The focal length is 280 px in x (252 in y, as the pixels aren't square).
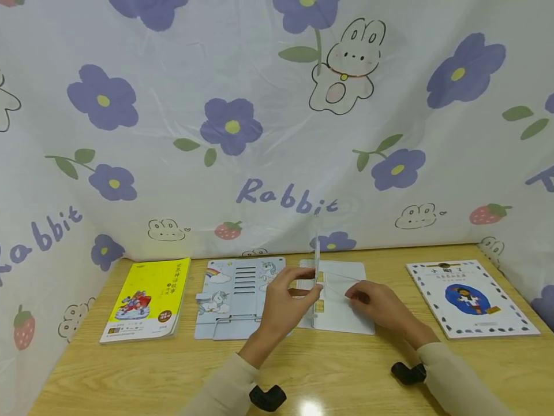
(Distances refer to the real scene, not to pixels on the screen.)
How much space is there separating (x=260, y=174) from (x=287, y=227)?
180mm

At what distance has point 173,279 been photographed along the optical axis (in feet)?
2.358

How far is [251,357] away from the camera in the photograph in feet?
1.404

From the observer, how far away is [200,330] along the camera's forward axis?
0.605 metres

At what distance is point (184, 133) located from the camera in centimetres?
52.0

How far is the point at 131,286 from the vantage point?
70.6 cm

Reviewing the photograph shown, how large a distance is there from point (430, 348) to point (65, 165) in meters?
0.785

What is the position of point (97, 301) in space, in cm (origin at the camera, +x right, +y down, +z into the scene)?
(-44.7, 25.9, 68.0)

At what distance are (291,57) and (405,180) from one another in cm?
36.8

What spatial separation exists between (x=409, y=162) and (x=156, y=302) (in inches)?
26.23

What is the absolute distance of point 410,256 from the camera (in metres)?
0.761

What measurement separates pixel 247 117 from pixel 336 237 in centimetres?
41.1

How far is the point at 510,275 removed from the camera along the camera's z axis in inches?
27.07

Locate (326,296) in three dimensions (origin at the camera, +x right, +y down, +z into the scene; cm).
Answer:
(11.3, 22.6, 66.3)

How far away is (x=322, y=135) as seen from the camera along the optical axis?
55.3cm

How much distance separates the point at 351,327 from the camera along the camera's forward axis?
0.604 meters

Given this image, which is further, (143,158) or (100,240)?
(100,240)

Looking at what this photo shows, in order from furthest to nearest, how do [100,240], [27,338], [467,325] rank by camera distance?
[100,240] → [467,325] → [27,338]

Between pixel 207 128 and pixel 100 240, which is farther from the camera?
pixel 100 240

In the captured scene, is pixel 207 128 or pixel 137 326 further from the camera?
pixel 137 326

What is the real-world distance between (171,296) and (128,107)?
47.4 cm

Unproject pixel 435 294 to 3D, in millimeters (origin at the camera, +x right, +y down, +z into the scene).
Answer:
(350, 213, 651)

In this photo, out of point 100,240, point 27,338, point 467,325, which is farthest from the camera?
point 100,240
